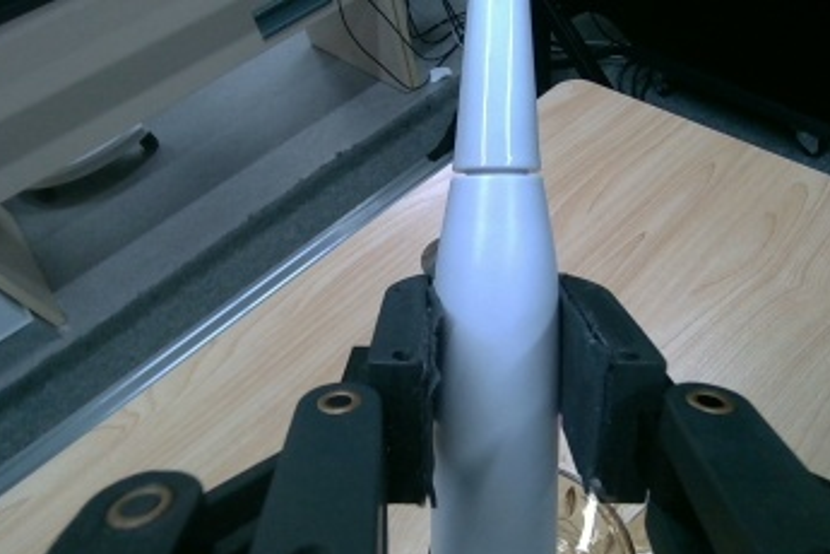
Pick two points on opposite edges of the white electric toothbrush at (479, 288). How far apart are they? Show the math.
Physical size: about 2.1 cm
Endpoints: (436, 288), (556, 290)
Size in pixels = sqrt((556 - 436)^2 + (290 - 288)^2) = 120 px
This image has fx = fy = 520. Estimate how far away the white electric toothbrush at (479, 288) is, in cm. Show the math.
Distance from the camera = focal length * physical size / size in pixels = 520 * 2.1 / 120 = 9.1 cm
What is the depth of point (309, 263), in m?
1.241
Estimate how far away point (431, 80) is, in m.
1.600
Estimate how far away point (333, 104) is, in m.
1.618
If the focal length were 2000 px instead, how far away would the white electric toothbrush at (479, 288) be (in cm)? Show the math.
Distance from the camera = focal length * physical size / size in pixels = 2000 * 2.1 / 120 = 35.0 cm
